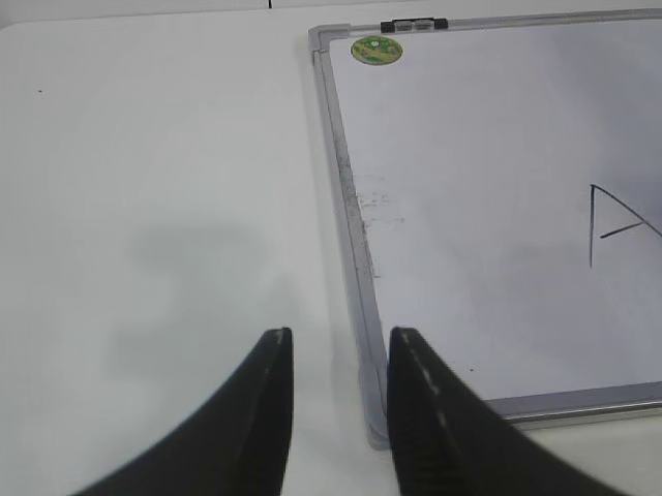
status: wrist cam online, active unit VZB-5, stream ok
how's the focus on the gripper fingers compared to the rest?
Fingers are a bit blurry
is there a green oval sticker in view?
Yes, near the top
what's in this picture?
A gray-framed whiteboard with a few black marker lines lies on a white surface, with two dark gripper fingers in the foreground.
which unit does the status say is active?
VZB-5
which is deeper the point at <415, 275> or the point at <265, 396>
The point at <415, 275>.
How far is the table at pixel <156, 186> from where the picture was taken? Roughly is fine.
About 429mm.
